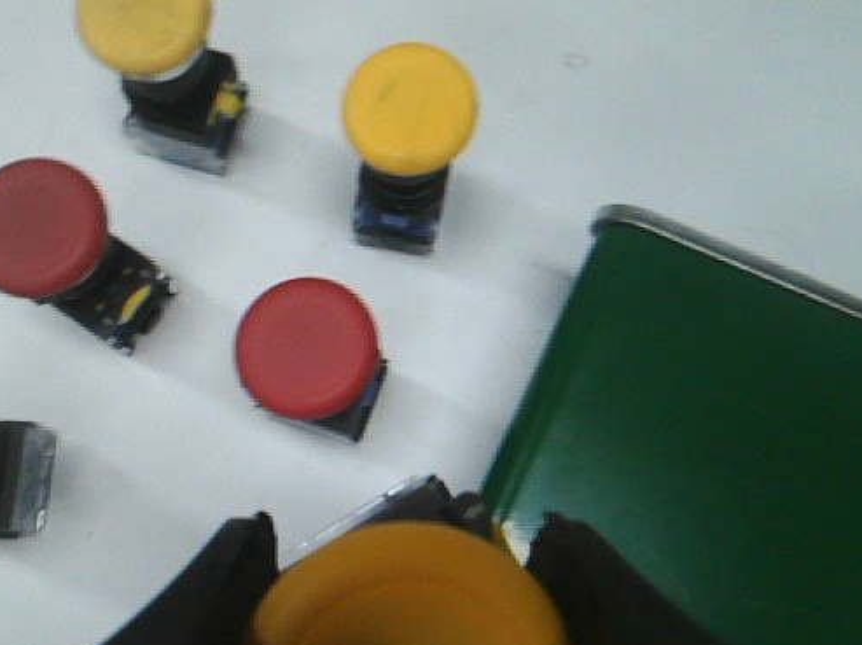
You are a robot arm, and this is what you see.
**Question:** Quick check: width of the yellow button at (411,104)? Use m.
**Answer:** The yellow button at (411,104): about 0.036m.

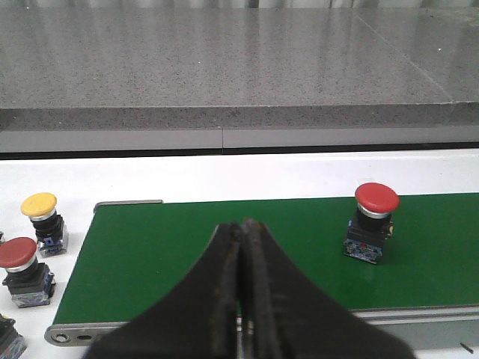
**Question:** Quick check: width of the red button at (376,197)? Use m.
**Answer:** The red button at (376,197): about 0.037m.

